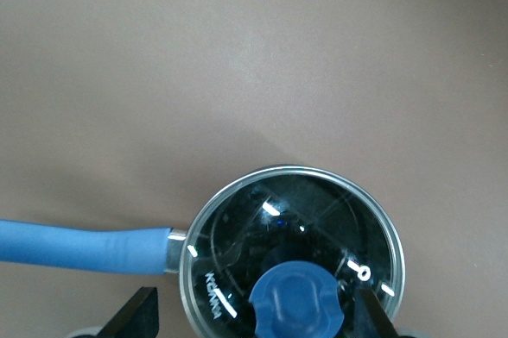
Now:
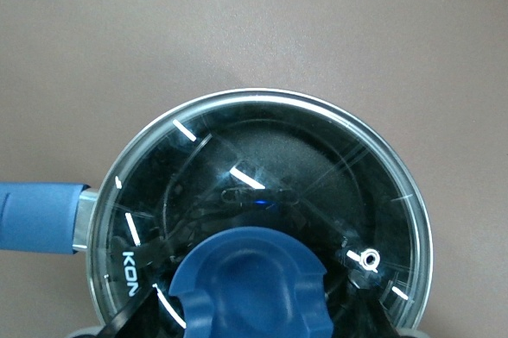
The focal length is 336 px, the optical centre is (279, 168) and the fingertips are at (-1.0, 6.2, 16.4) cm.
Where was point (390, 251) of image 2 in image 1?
[378, 263]
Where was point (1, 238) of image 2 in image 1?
[125, 267]
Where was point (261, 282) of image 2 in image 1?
[300, 291]
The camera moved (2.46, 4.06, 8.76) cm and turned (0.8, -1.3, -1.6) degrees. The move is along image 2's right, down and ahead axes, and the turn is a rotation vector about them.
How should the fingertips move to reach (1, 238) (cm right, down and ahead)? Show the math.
In image 1: (125, 267)
Lens distortion: small
With the camera's turn undone = (125, 267) rotated by (-0.8, 1.3, 1.6) degrees = (131, 267)
Shift in x = 131 − 1 = 130 px
Pixels from centre = 131 − 279 = -148 px
Depth = (focal length × move right − pixels from centre × move ahead) ÷ shift = (336 × 2.46 − (-148) × 8.76) ÷ 130 = (826.56 − (-1296.48)) ÷ 130 = 2123.04 ÷ 130 = 16.3 cm
Right of the camera ≈ -13.6 cm
Down from the camera ≈ 3.5 cm
Offset = (right, down, depth) − fingertips = (-13.6, 3.5, 16.3) − (-1.0, 6.2, 16.4) = (-12.6, -2.7, -0.1) cm
Between the fingers? no
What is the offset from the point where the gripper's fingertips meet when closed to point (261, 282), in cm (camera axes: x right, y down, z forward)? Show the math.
In image 1: (300, 291)
Lens distortion: small
With the camera's turn undone = (300, 291) rotated by (-0.8, 1.3, 1.6) degrees = (304, 297)
Shift in x = 304 − 261 = 43 px
Pixels from centre = 304 − 279 = 25 px
Depth = (focal length × move right − pixels from centre × move ahead) ÷ shift = (336 × 2.46 − 25 × 8.76) ÷ 43 = (826.56 − 219) ÷ 43 = 607.56 ÷ 43 = 14.1 cm
Right of the camera = (x − centre x) × depth ÷ focal length = (261 − 279) × 14.1 ÷ 336 = -0.8 cm
Down from the camera = (y − centre y) × depth ÷ focal length = (282 − 168) × 14.1 ÷ 336 = 4.8 cm
Offset = (right, down, depth) − fingertips = (-0.8, 4.8, 14.1) − (-1.0, 6.2, 16.4) = (0.2, -1.4, -2.3) cm
Between the fingers? maybe
